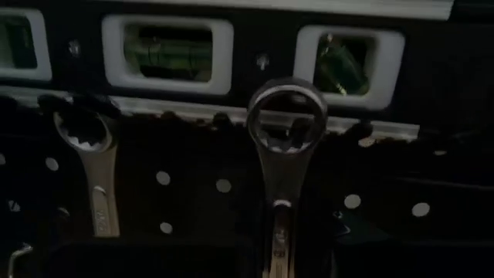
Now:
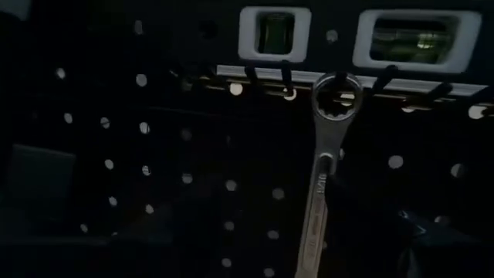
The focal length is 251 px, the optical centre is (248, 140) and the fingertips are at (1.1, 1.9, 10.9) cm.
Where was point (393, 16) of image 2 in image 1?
[142, 22]
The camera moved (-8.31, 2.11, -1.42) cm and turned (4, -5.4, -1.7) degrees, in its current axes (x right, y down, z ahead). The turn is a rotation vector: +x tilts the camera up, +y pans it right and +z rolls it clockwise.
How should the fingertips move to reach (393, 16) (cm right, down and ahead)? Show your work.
Match in image 1: (142, 22)
Lens distortion: small
Without the rotation = (142, 22) rotated by (-4, 5.4, 1.7) degrees = (175, 44)
Parallax in x = 175 - 393 = -218 px
Pixels from centre = 175 - 248 = -73 px
Depth = (focal length * move right - pixels from centre * move ahead) / parallax = (251 * (-8.31) - (-73) * (-1.42)) / (-218) = (-2085.81 - 103.66) / (-218) = -2189.47 / (-218) = 10.0 cm
Right of the camera = (x - centre x) * depth / focal length = (393 - 248) * 10.0 / 251 = 5.8 cm
Down from the camera = (y - centre y) * depth / focal length = (16 - 140) * 10.0 / 251 = -4.9 cm
From the fingertips = (right, down, depth) - fingertips = (5.8, -4.9, 10.0) - (1.1, 1.9, 10.9) = (4.7, -6.8, -0.9) cm
Between the fingers? no
